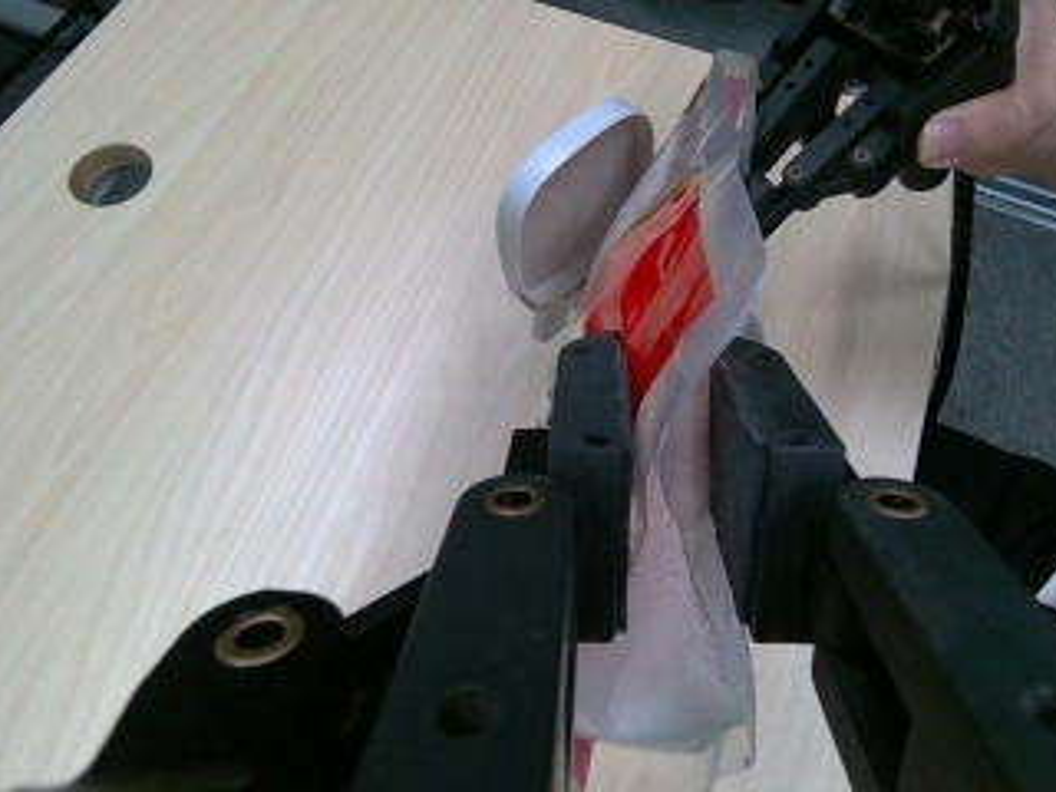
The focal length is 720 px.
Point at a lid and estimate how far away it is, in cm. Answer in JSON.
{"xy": [575, 176], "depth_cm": 25.1}
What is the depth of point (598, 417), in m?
0.09
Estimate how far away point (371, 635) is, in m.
0.07
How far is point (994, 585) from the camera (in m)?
0.06
